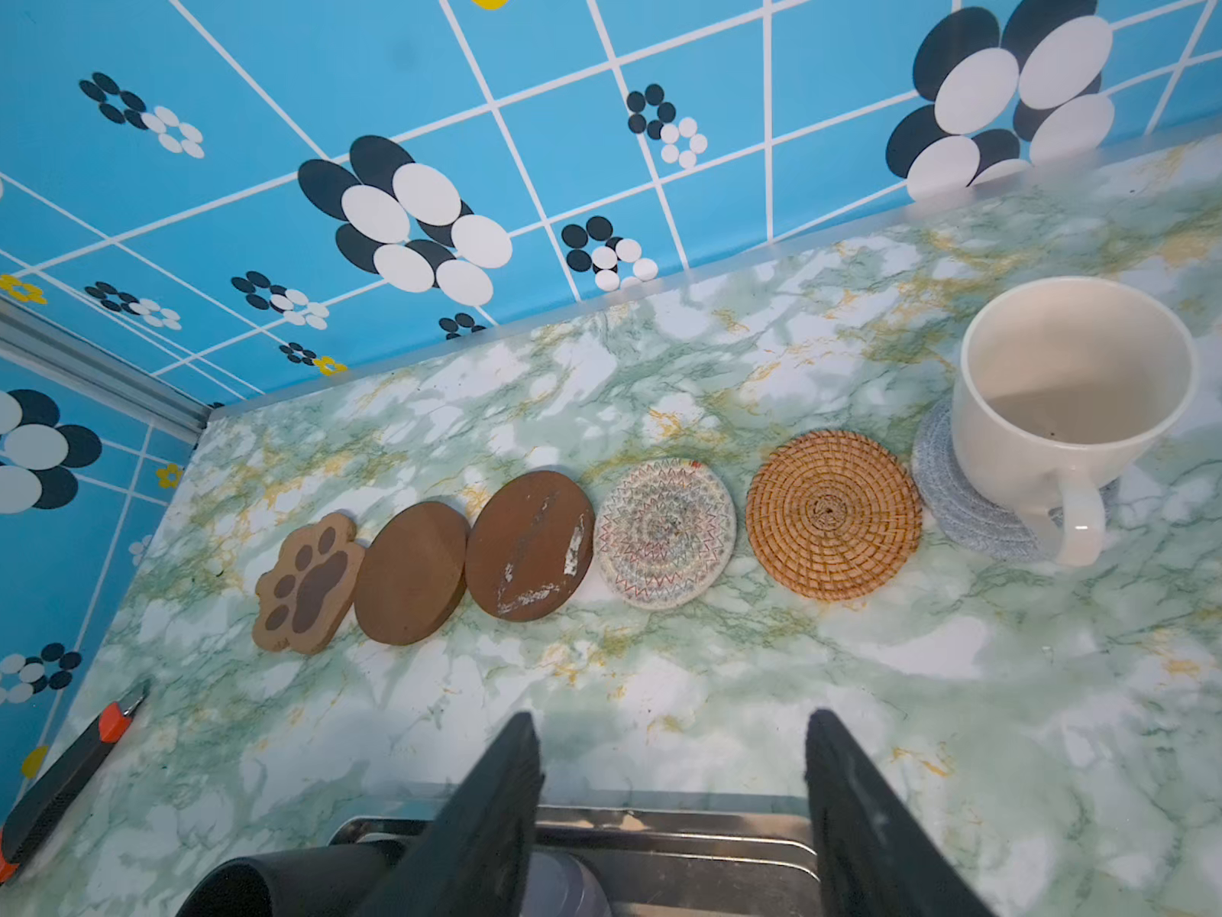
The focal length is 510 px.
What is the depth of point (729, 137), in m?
0.409
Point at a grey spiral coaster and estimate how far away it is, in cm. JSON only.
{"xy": [982, 526], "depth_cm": 29.2}
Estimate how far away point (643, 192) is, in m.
0.446
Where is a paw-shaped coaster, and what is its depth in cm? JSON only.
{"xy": [305, 590], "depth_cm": 45.1}
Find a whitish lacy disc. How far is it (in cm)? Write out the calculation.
Pixel: (666, 517)
Opposite edges: (665, 459), (665, 608)
Size in pixels = 608 - 459 = 149 px
Real size ~ 10.1 cm
Depth = focal length * real size / size in pixels = 510 * 10.1 / 149 = 34.6 cm
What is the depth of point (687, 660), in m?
0.320
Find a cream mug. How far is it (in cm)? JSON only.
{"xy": [1079, 361], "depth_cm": 25.8}
